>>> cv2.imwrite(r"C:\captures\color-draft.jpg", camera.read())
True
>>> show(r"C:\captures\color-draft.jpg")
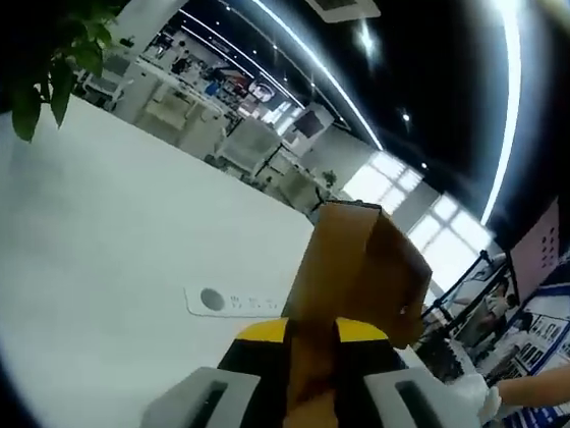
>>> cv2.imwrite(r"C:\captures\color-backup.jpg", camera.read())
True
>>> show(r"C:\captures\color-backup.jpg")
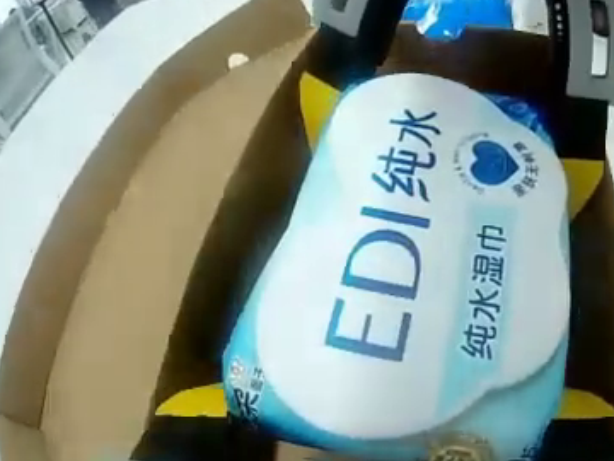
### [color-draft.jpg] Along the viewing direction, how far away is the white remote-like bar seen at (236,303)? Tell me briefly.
Somewhere near 0.33 m.

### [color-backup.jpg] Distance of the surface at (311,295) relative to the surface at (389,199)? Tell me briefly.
approx 0.03 m

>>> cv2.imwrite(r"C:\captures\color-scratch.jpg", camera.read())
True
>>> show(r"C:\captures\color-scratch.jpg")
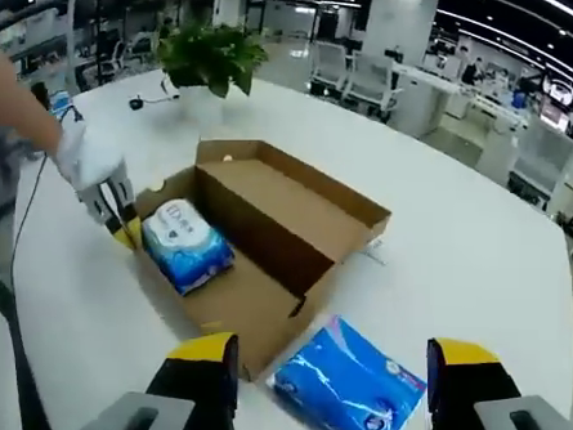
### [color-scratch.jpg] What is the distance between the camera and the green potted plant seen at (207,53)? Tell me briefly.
Depth: 0.63 m.

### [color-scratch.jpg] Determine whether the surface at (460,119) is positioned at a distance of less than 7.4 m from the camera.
Yes.

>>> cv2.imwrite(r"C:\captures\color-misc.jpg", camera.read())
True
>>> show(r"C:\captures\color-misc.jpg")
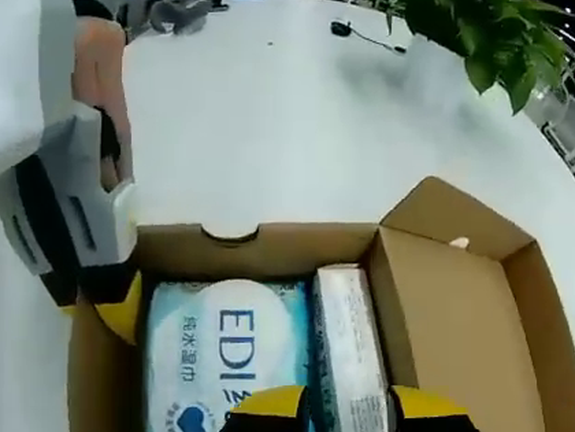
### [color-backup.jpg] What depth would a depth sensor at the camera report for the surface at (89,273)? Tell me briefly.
Somewhere near 0.21 m.

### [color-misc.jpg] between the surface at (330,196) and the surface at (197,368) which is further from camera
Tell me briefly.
Farther: the surface at (330,196)

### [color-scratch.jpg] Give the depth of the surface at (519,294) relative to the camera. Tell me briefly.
The depth is 0.37 m.

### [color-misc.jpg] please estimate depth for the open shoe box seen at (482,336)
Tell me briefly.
Around 0.13 m.

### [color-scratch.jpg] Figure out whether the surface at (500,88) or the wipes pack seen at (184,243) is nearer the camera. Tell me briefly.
Looks like the wipes pack seen at (184,243).

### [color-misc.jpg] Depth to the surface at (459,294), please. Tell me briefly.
About 0.14 m.

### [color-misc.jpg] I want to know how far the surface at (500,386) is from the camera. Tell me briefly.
Estimated at 0.11 m.

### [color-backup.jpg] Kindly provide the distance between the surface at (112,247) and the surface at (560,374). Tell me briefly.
My estimate is 0.23 m.

